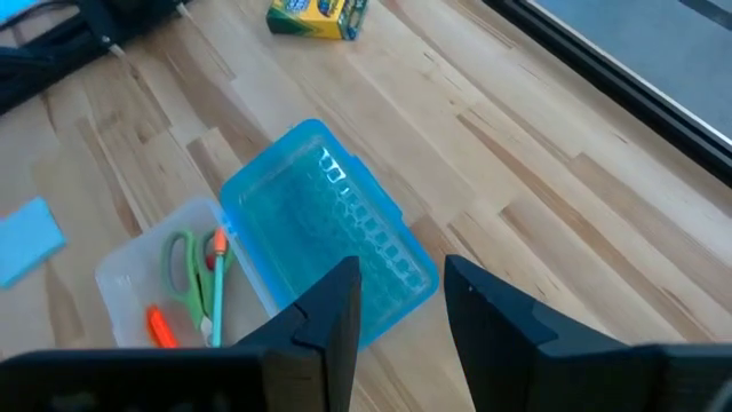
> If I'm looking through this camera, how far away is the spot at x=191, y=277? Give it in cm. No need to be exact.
36 centimetres
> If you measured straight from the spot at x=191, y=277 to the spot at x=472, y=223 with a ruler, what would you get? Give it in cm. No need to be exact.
28 centimetres
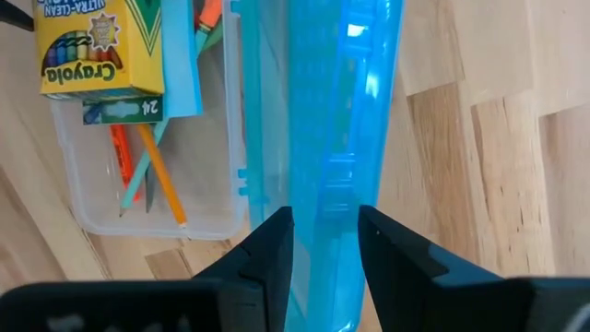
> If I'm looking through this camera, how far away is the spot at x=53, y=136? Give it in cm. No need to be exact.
26 centimetres
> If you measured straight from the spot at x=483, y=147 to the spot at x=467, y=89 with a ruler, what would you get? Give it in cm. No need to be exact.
5 centimetres
